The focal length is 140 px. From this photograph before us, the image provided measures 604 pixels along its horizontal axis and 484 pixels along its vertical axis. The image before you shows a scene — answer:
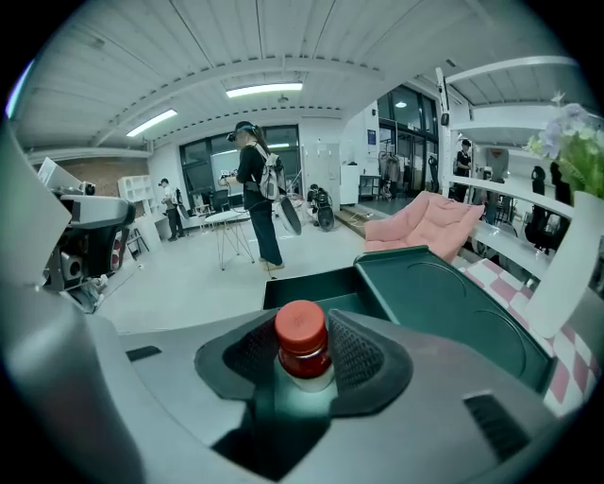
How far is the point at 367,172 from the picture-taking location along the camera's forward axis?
3.940m

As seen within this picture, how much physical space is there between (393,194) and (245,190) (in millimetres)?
4779

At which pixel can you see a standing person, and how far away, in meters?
(254,189), 1.264 meters

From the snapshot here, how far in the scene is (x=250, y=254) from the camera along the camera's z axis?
2.075 metres

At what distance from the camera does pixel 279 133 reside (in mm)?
3461

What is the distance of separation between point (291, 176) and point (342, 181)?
1.496 metres

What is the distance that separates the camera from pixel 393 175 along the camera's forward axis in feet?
12.864

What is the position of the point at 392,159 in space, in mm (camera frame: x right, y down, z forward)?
(2828, -2620, 3749)

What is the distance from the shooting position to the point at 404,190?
4.531 meters

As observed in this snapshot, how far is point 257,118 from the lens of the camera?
9.851 ft

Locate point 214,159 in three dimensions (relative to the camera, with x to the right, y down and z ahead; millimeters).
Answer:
(-2616, -2409, 3441)

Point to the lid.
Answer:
[444, 312]

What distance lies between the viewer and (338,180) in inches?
138.05

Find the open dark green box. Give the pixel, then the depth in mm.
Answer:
(317, 287), 207 mm

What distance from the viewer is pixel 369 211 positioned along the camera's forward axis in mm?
3088

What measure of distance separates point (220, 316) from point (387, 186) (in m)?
5.202

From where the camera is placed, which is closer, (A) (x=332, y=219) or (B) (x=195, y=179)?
(A) (x=332, y=219)

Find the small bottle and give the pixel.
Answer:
(303,357)

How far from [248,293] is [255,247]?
1.034m

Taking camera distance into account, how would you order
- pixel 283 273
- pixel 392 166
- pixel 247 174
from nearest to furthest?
pixel 247 174, pixel 283 273, pixel 392 166

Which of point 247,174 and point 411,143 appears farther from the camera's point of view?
point 411,143

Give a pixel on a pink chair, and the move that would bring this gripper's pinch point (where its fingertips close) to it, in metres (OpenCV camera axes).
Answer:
[424, 218], offset (1.051, -0.247, 0.902)
